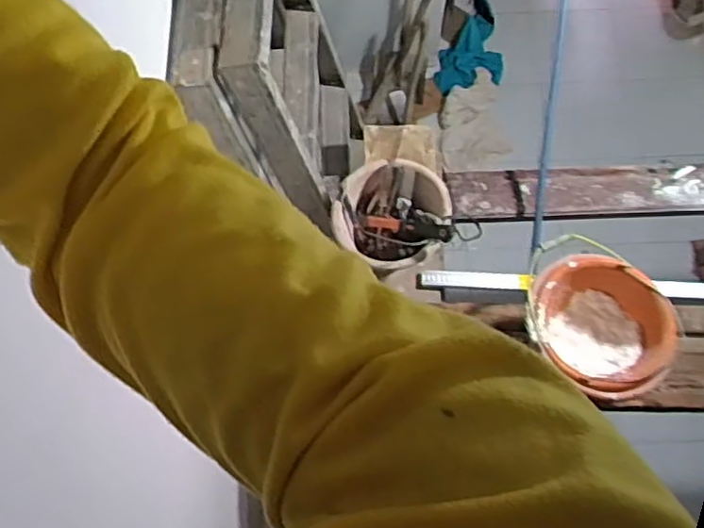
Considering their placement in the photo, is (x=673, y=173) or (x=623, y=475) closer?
(x=623, y=475)

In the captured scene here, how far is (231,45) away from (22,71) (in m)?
0.964

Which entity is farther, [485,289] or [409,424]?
[485,289]

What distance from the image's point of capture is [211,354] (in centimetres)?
24.5

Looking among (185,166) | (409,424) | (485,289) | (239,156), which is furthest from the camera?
(485,289)

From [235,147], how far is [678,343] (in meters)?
0.949

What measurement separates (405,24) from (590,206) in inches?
54.15

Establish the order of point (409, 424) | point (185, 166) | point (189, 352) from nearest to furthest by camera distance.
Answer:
point (409, 424)
point (189, 352)
point (185, 166)

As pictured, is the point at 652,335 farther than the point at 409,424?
Yes

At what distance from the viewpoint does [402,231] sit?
5.029 ft

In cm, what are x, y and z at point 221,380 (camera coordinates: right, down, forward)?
(-4.6, 4.1, 24.4)

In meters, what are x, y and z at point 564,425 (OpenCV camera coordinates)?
(0.069, 0.053, 0.226)

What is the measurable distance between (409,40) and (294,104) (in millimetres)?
1350

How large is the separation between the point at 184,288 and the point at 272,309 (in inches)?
1.35

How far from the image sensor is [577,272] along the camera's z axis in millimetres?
1397

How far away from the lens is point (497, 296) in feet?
5.068

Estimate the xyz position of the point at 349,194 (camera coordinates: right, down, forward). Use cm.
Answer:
(-0.5, -15.6, 156.6)

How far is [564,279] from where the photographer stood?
1437 mm

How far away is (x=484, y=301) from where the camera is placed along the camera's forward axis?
1572mm

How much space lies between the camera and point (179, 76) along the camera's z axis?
1172mm

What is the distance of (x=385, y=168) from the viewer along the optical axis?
1.525m

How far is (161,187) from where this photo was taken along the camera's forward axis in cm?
27.0

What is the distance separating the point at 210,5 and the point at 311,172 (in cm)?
38.4
